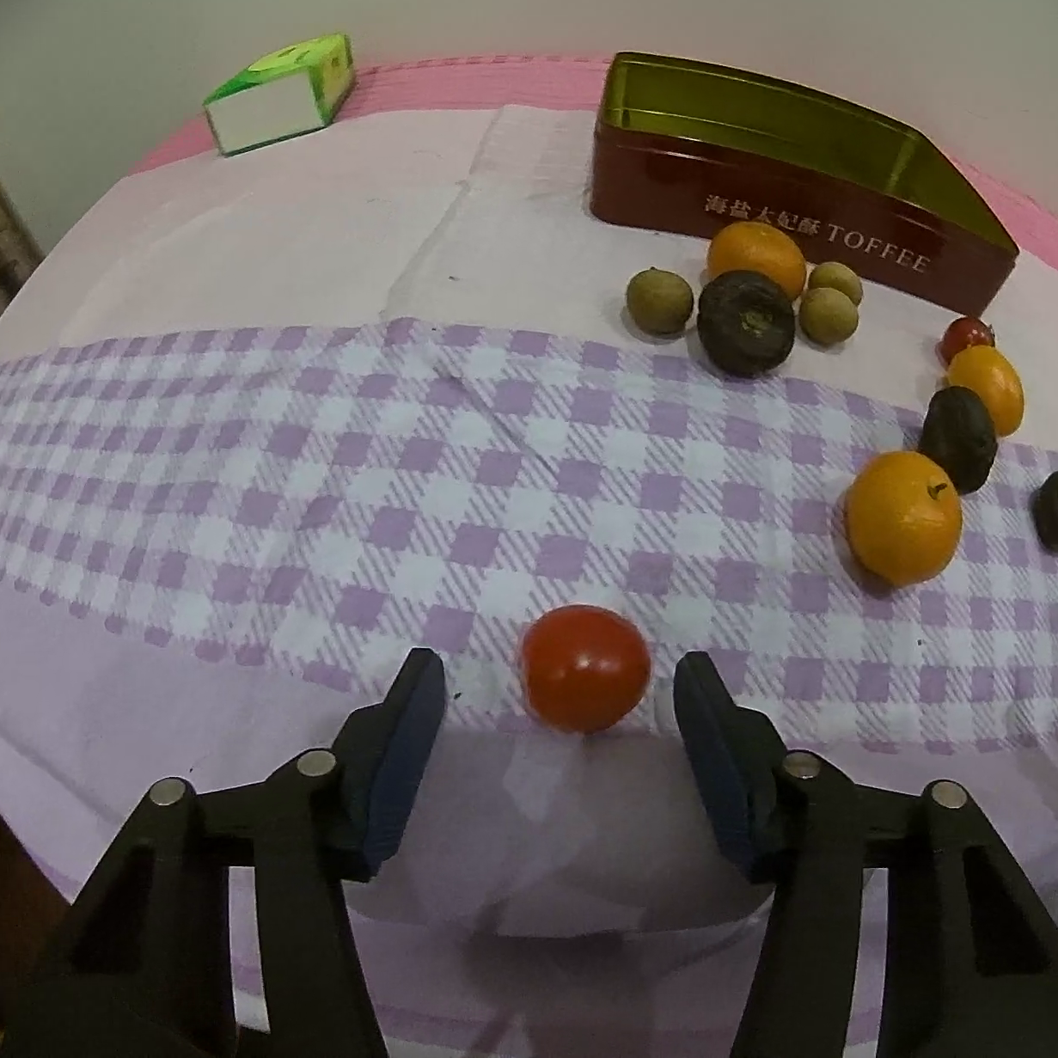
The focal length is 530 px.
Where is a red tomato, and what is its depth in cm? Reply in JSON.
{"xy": [585, 660], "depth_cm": 11.5}
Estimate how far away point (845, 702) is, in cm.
13.5
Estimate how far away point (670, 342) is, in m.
0.190
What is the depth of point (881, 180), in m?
0.286
